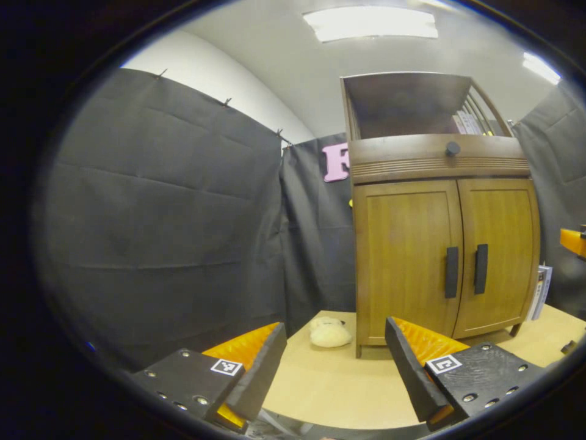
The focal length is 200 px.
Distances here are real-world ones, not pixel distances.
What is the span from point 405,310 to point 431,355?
396 millimetres

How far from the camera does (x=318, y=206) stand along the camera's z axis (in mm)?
1174

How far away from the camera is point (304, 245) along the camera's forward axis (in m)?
1.145

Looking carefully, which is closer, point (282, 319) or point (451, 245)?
point (451, 245)

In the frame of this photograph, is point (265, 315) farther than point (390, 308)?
Yes

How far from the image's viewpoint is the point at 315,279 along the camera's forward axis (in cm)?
108.2

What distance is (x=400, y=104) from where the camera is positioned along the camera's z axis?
64.1 centimetres

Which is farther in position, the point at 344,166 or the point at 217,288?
the point at 344,166

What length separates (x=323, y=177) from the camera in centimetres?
120.9

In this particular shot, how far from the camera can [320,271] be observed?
1.080 m

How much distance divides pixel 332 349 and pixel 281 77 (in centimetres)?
224.5

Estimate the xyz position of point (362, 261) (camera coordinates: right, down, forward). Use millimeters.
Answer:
(166, 116, 442)

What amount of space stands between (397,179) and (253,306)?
0.965m

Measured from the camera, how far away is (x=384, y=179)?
1.416 ft

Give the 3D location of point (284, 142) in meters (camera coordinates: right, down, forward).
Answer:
(-0.098, -0.750, 1.551)

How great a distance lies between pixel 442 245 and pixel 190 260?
905 millimetres

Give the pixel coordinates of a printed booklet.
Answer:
[539, 293]

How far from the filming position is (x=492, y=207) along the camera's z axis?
10.75 inches
